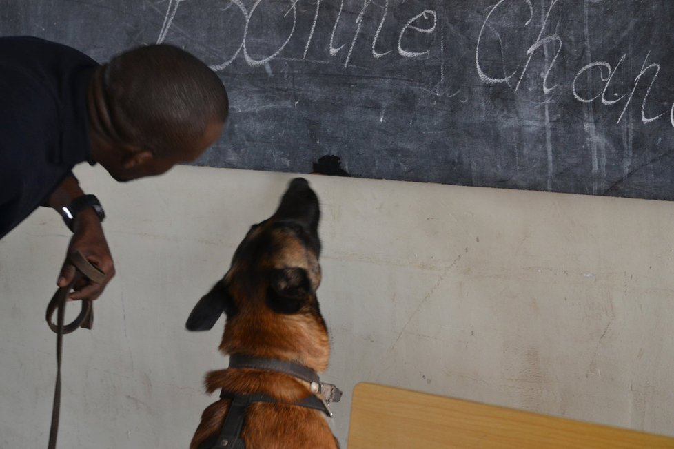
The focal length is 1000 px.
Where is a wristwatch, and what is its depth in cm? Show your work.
Position in the image: (80, 207)
Endpoints: (60, 215), (100, 203)
Apparent size = √((100 - 60)² + (215 - 203)²) = 42 px
Real size ≈ 6.0 cm
Depth = focal length × real size / apparent size = 1000 × 6.0 / 42 = 142.9 cm
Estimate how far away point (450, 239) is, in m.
1.649
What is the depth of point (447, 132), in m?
1.584
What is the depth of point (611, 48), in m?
1.477
